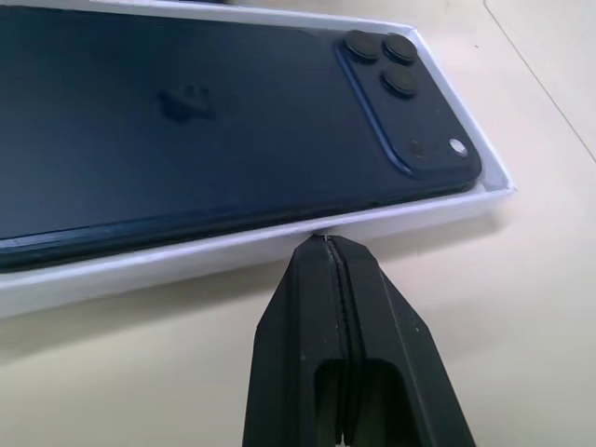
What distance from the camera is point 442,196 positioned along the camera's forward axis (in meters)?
0.125

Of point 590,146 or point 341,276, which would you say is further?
point 590,146

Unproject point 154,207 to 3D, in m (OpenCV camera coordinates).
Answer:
(-0.032, -0.004, 0.085)

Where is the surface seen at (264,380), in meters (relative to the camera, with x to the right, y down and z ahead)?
(-0.005, 0.025, 0.058)

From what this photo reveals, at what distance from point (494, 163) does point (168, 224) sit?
12.6 centimetres

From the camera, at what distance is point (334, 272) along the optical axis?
73 mm

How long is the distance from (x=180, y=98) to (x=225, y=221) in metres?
0.041

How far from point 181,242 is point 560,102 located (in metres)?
0.266

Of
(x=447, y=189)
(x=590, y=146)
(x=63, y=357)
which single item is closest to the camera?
(x=63, y=357)

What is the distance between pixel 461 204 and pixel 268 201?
2.82 inches

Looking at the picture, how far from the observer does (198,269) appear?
0.095m

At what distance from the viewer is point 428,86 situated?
0.480 feet

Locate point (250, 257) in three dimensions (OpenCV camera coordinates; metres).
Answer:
(-0.011, 0.009, 0.098)

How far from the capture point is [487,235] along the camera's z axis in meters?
0.152

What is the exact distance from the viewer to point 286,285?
73mm

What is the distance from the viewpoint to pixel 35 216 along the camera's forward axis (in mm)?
77

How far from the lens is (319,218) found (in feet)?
0.332

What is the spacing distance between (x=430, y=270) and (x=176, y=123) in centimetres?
9.9

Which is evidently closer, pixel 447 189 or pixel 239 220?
pixel 239 220

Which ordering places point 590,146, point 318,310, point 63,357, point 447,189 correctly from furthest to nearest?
point 590,146 > point 447,189 > point 63,357 > point 318,310

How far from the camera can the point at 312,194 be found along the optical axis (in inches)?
3.96

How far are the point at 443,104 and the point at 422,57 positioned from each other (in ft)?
0.110

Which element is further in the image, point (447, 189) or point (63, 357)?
point (447, 189)
